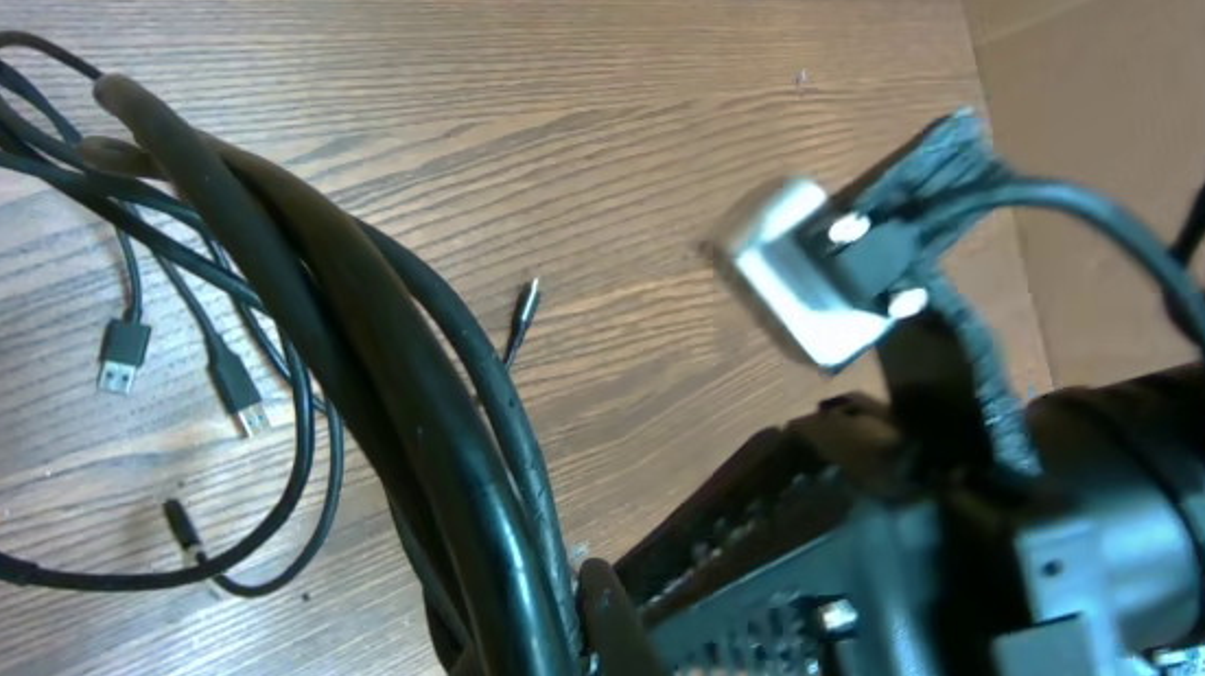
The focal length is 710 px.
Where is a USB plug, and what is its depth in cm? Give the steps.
Location: (127, 335)
Edge pixels: (112, 392), (130, 322)
Size in the image = sqrt((130 - 112)^2 + (392 - 322)^2) = 72 px
Real size: about 3.1 cm
Depth = focal length * real size / size in the image = 710 * 3.1 / 72 = 30.6 cm
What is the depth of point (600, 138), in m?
0.477
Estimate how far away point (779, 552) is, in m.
0.141
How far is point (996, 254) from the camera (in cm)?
80.1
